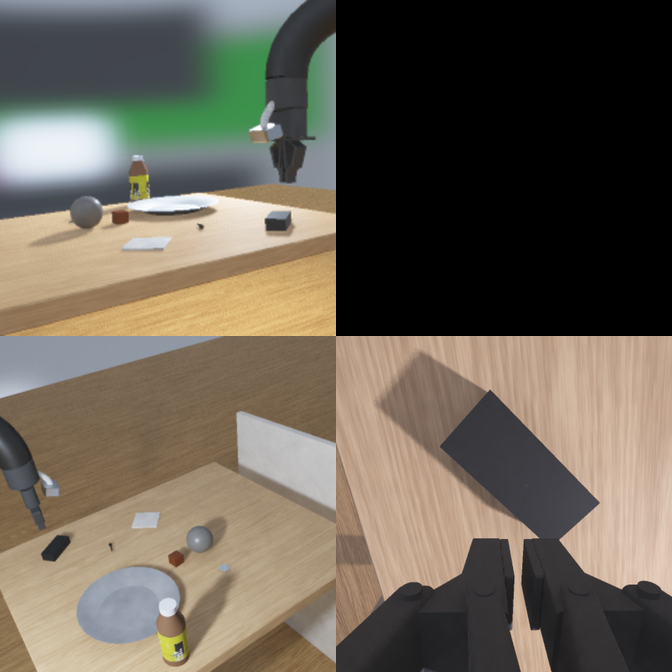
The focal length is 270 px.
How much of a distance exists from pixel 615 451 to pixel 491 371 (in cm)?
8.4

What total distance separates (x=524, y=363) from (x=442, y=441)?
2.42 inches

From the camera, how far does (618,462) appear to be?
0.165 meters

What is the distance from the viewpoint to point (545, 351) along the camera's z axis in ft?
0.476

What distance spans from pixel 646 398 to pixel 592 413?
30 mm

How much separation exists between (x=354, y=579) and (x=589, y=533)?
0.971 metres

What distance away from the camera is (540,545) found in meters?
0.083

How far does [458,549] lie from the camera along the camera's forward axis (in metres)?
0.176

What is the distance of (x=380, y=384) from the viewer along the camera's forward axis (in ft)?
0.474

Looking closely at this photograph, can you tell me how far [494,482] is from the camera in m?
0.142

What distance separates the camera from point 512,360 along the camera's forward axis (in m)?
0.145

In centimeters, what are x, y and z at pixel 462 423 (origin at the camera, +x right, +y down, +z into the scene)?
(-2.0, -3.9, 13.2)

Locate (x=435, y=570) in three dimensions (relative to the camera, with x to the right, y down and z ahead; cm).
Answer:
(-4.6, 4.4, 18.0)

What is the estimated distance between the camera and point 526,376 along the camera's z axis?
148 mm

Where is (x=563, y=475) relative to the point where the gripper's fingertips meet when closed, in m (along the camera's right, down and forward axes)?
(0.027, -0.034, 0.053)

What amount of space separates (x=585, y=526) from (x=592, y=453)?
0.152ft

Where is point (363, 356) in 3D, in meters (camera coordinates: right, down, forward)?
(-0.074, -0.077, 0.140)

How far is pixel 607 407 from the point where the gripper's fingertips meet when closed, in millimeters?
112

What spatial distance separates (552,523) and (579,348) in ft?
0.306

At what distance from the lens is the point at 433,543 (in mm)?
174
